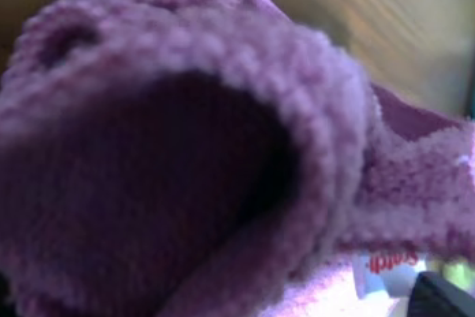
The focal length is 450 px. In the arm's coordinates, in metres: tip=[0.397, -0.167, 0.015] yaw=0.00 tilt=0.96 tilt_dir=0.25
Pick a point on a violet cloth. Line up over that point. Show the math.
Violet cloth: pixel (187, 157)
Where the gripper would land: (140, 250)
Offset right in the image ≈ -0.023 m (as if seen from straight overhead; perspective puts the point's pixel right of the landing spot)
Offset up in the image ≈ 0.037 m
Image right, in the arm's axes = (cos(yaw), sin(yaw)) = (cos(0.00), sin(0.00)) = (1.000, 0.000)
Image up, in the arm's axes = (-sin(yaw), cos(yaw)) = (0.000, 1.000)
Move = offset right × image right + offset up × image up = -0.023 × (1.000, 0.000) + 0.037 × (0.000, 1.000) = (-0.023, 0.037) m
Goal = tip + move = (0.397, -0.167) + (-0.023, 0.037) = (0.374, -0.130) m
Length of the move = √((-0.023)² + 0.037²) = 0.044 m
Lined up to begin with (within 0.02 m)? 0.044 ≥ 0.02, so no
